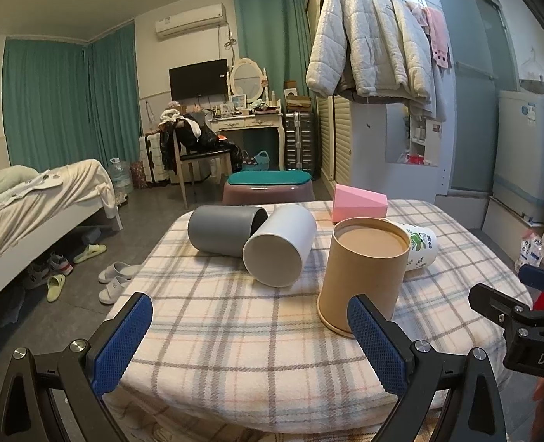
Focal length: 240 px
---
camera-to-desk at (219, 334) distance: 0.21 meters
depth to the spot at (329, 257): 0.21 meters
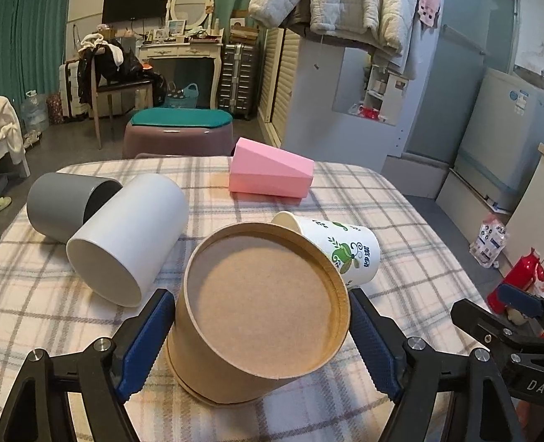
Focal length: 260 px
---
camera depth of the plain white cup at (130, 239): 0.15 meters
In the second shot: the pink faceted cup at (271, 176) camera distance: 0.29 meters
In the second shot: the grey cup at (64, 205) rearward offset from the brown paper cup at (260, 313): 0.06 meters
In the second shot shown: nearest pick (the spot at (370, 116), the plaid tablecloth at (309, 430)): the plaid tablecloth at (309, 430)
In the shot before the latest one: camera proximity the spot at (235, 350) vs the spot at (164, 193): the spot at (235, 350)
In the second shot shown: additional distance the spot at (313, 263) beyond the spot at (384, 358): 0.06 meters
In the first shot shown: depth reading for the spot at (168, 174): 2.58 meters
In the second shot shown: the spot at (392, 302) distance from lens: 0.22 meters
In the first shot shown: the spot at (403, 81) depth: 0.82 meters
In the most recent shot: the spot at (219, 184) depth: 0.33 meters
